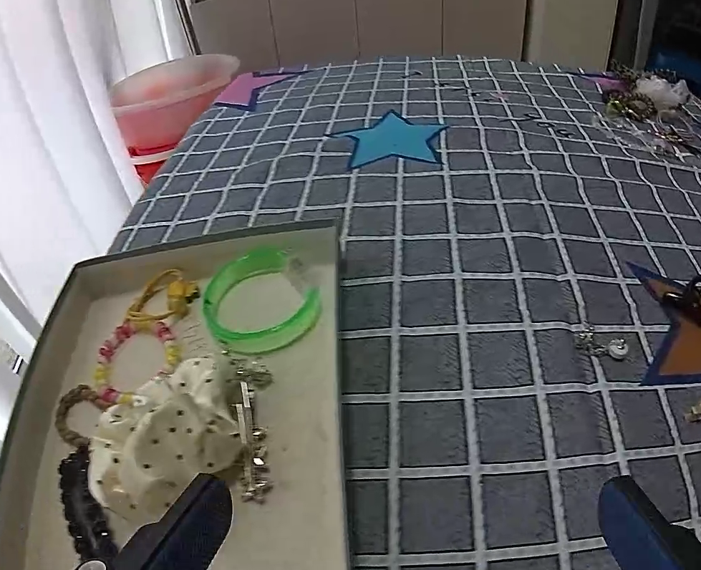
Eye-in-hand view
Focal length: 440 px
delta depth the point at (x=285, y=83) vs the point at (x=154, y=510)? 436 mm
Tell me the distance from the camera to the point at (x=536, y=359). 231 mm
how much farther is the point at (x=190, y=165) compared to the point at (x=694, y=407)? 261 mm
